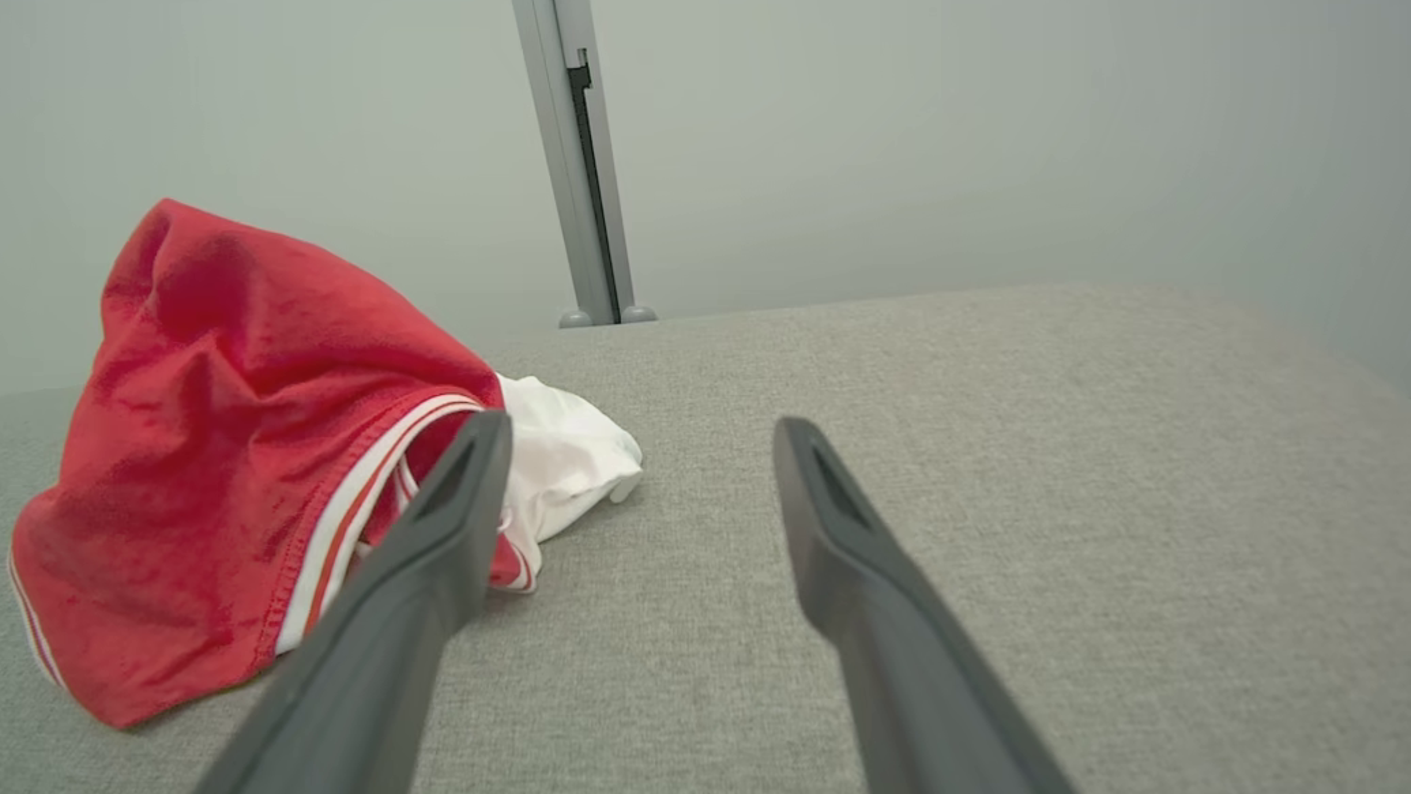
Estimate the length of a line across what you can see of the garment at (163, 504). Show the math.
Real size ~ 16.0 cm
Opposite edges: (37, 657), (359, 269)
Apparent size = sqrt((359 - 37)**2 + (657 - 269)**2) = 504 px
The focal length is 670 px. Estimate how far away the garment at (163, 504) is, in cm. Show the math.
Distance from the camera = focal length * real size / apparent size = 670 * 16.0 / 504 = 21.3 cm
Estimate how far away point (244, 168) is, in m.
0.685
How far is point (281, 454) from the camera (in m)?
0.218
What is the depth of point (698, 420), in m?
0.318
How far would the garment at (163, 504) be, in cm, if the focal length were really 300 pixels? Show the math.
Distance from the camera = focal length * real size / apparent size = 300 * 16.0 / 504 = 9.5 cm
